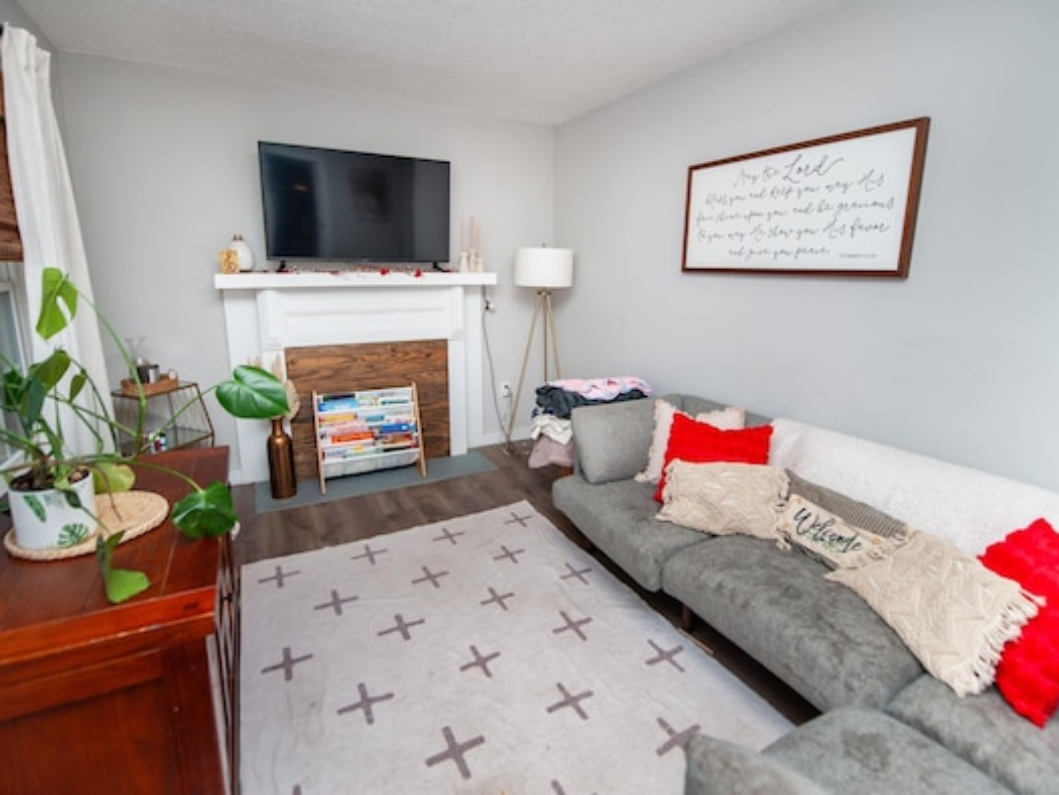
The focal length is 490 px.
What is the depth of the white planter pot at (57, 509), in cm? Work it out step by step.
Edges: (11, 521), (96, 507)
Real size ≈ 18.5 cm
Apparent size = √((96 - 11)² + (521 - 507)²) = 86 px
Distance from the camera = focal length × real size / apparent size = 490 × 18.5 / 86 = 105.4 cm
